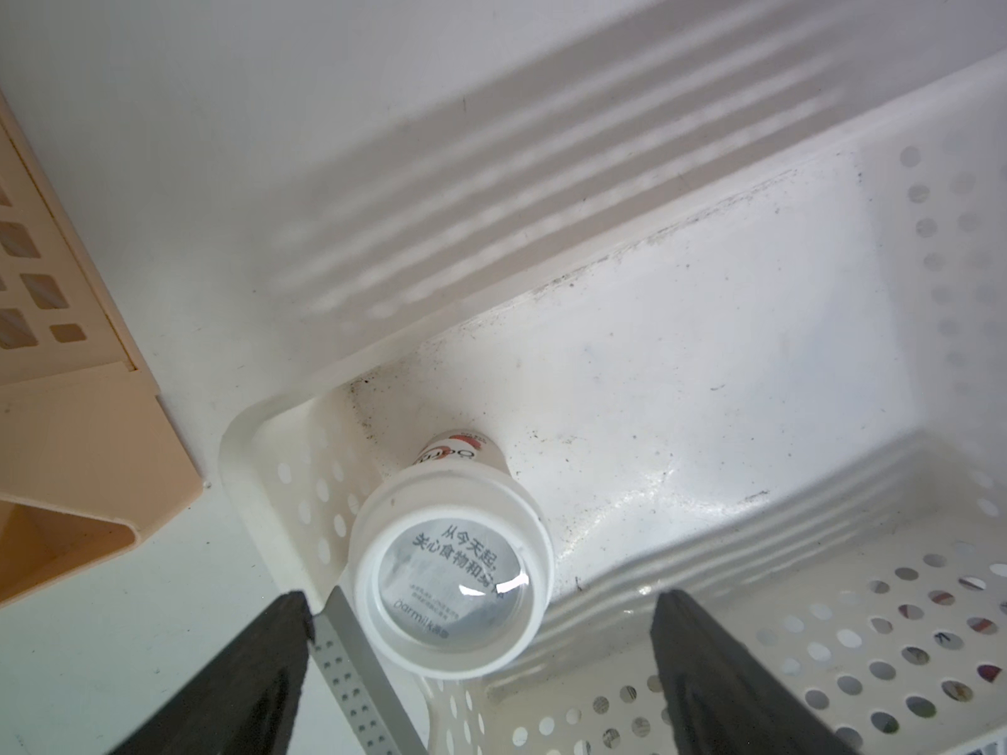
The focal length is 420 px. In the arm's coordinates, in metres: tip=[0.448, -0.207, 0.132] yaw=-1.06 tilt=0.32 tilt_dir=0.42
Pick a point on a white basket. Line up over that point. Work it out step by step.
White basket: pixel (934, 589)
Going straight down, the gripper lands at: (482, 525)
Error right in the image ≈ 0.210 m
Error up in the image ≈ -0.059 m
Image right, in the arm's axes = (cos(yaw), sin(yaw)) = (cos(-1.06), sin(-1.06)) = (0.489, -0.872)
Image up, in the arm's axes = (-sin(yaw), cos(yaw)) = (0.872, 0.489)
Move = error right · image right + error up · image up = 0.210 · (0.489, -0.872) + (-0.059) · (0.872, 0.489) = (0.051, -0.212) m
Goal = tip + move = (0.448, -0.207) + (0.051, -0.212) = (0.499, -0.419) m
Length of the move = √(0.051² + (-0.212)²) = 0.218 m
Already lined up (within 0.02 m)? 0.218 ≥ 0.02, so no
